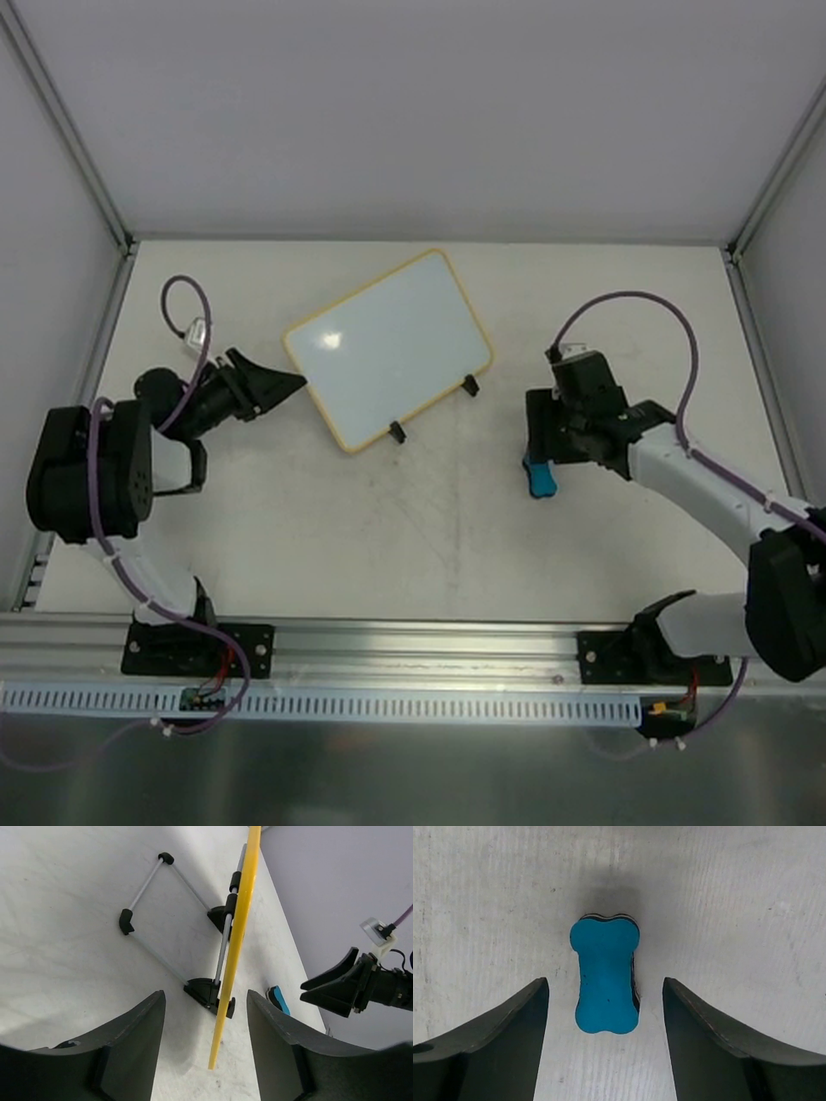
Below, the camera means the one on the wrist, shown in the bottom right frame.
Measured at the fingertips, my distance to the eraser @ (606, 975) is 4.6 cm.
